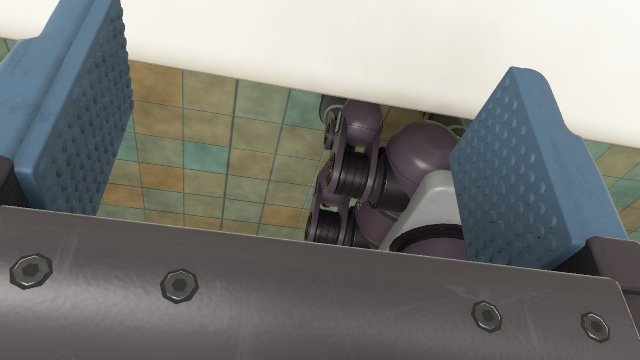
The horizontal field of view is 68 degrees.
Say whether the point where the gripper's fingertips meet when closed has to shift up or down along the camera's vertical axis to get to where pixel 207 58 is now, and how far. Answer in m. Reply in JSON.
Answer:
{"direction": "up", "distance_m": 0.053}

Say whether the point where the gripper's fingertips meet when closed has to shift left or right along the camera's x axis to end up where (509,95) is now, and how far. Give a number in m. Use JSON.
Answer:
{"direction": "right", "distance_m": 0.050}

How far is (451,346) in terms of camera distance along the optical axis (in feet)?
0.214

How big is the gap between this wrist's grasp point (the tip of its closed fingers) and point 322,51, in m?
0.180

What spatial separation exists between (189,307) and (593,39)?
1.021 ft

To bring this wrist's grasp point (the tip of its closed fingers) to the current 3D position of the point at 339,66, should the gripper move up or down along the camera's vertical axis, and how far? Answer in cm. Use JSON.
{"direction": "up", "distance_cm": 4.8}

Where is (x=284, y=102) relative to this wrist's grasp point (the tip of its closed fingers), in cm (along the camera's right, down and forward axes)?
(-10.9, -21.8, 137.2)

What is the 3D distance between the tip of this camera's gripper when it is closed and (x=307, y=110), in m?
1.413

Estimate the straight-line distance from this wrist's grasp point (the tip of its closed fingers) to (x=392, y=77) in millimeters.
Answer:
199

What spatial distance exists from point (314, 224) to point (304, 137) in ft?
1.934

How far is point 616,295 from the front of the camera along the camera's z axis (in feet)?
0.251

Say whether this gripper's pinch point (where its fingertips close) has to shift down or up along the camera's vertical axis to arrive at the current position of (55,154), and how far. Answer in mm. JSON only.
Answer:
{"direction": "down", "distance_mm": 21}

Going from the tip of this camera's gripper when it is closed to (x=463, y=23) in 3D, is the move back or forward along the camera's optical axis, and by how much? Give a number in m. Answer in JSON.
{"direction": "forward", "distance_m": 0.154}

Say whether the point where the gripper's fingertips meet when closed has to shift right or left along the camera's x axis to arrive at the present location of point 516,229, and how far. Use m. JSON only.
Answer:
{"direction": "right", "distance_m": 0.046}

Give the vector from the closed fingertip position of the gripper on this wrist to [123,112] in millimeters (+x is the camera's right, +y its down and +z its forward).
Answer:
(-48, 8, -7)

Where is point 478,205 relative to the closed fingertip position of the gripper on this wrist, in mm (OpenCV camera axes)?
(44, 32, -1)

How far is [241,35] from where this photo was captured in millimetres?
292

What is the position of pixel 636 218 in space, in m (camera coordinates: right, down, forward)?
(1.329, 0.162, 2.012)

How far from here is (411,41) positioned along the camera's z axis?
0.963ft

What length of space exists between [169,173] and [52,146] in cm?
179.5
